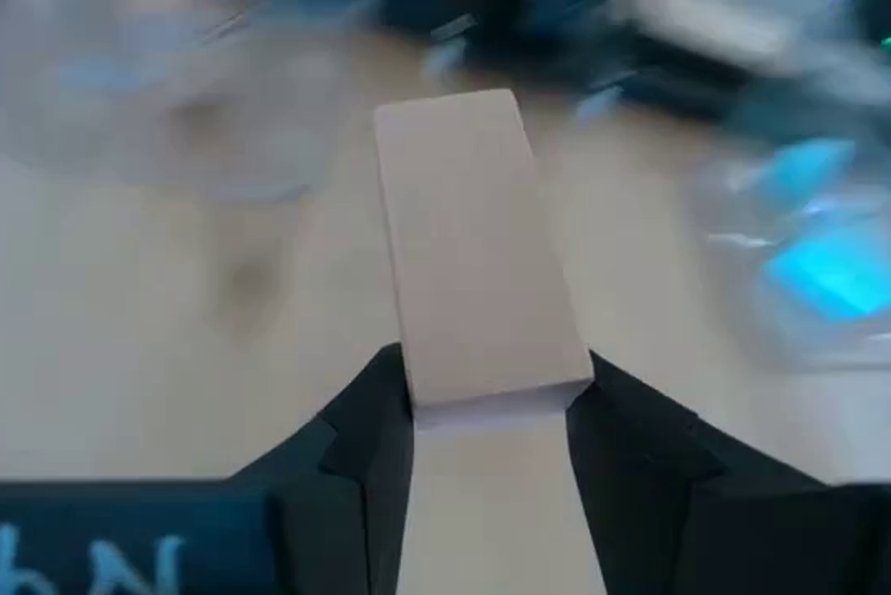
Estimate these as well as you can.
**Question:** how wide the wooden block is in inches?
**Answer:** Maybe 1.2 inches.

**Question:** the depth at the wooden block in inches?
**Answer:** Depth: 3.7 inches.

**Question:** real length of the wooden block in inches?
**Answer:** 2.7 inches, roughly.

